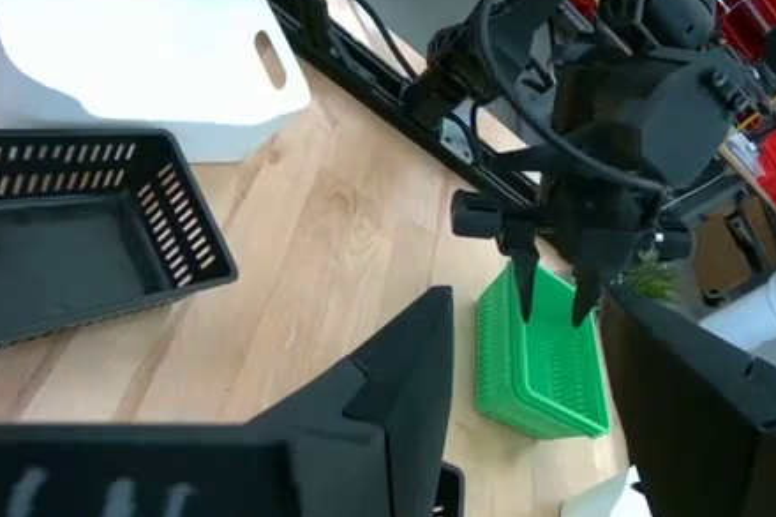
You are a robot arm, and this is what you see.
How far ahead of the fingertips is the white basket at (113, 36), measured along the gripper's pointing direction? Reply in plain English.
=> In the gripper's forward direction, the gap from the tips to the white basket at (113, 36) measures 32.2 cm.
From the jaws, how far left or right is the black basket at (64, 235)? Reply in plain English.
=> To line the gripper up with the black basket at (64, 235), it needs to move 24.9 cm to the left.
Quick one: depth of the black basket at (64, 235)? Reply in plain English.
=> The black basket at (64, 235) is at a depth of 33.1 cm.
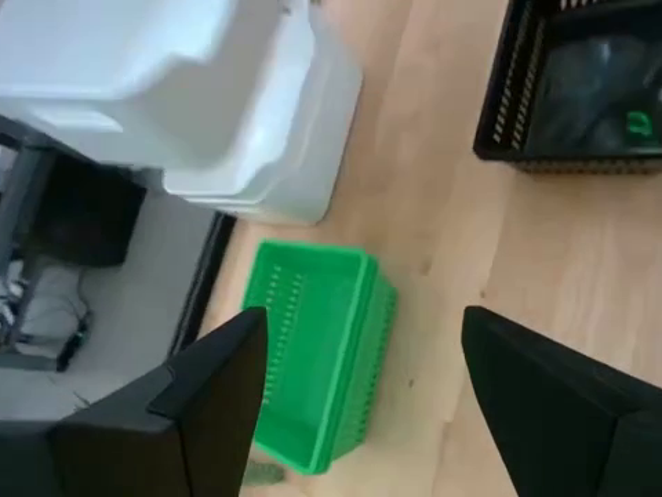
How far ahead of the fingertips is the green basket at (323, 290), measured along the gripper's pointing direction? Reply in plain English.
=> In the gripper's forward direction, the gap from the tips to the green basket at (323, 290) measures 27.1 cm.
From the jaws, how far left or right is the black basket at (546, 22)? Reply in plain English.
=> To line the gripper up with the black basket at (546, 22), it needs to move 15.8 cm to the right.
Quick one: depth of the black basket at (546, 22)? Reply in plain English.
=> The black basket at (546, 22) is at a depth of 33.8 cm.
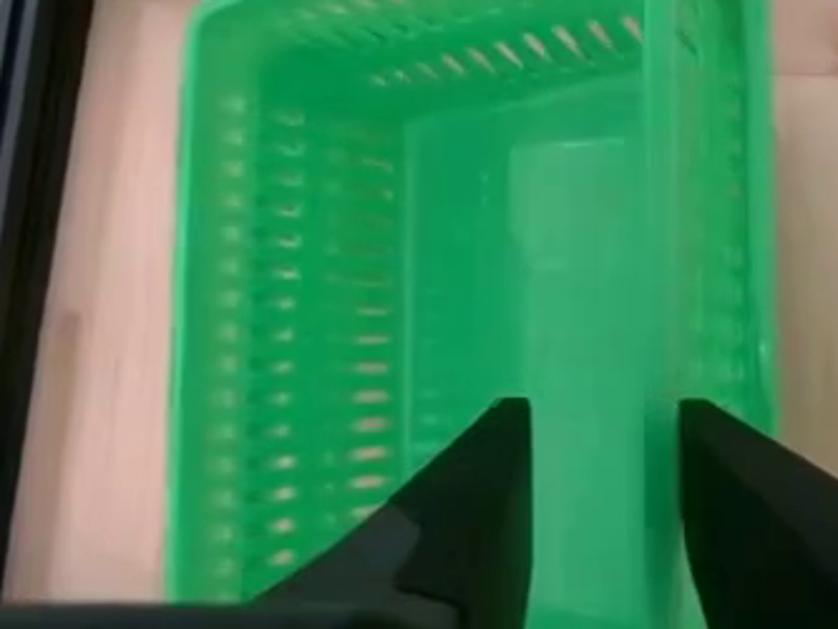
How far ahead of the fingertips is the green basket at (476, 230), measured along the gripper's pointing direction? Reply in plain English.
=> In the gripper's forward direction, the gap from the tips to the green basket measures 9.6 cm.
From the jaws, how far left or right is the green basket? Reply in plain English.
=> To line the gripper up with the green basket, it needs to move 2.4 cm to the left.
